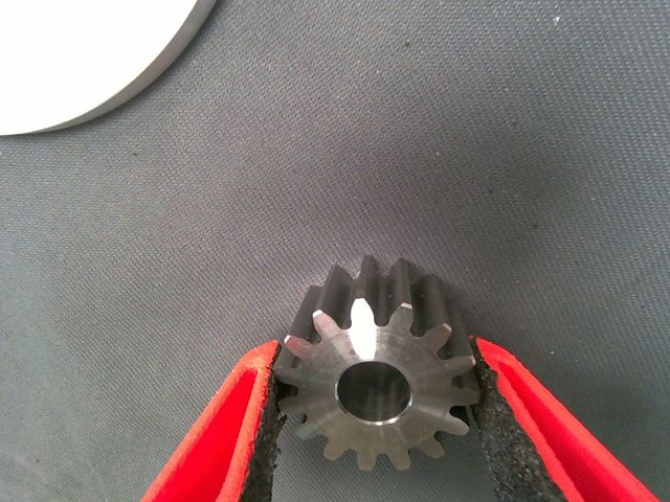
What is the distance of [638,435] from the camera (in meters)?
0.103

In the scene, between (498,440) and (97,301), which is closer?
(498,440)

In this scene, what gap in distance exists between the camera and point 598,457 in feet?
0.201

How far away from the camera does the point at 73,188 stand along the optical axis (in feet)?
0.327

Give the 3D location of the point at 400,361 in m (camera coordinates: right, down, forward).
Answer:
(0.012, 0.019, 0.076)

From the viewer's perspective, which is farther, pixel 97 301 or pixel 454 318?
pixel 97 301

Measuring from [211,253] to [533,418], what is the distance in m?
0.079

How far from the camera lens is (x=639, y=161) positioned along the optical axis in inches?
3.26

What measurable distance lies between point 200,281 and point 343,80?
0.060m

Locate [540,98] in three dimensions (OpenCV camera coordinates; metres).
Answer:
(0.041, -0.033, 0.081)

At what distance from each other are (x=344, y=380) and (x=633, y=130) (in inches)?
3.10

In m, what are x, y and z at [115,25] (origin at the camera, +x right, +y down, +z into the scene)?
(-0.045, -0.047, 0.081)

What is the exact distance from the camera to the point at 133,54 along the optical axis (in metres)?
0.083

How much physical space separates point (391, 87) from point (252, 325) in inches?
2.64

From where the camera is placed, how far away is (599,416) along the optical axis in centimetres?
10.3

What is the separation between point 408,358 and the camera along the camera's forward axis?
0.076 meters

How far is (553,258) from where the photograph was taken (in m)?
0.091

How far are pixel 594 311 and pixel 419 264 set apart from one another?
43mm

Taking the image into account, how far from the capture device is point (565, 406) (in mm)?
102

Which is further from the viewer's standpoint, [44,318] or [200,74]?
[44,318]

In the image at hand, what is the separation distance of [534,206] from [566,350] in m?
0.038
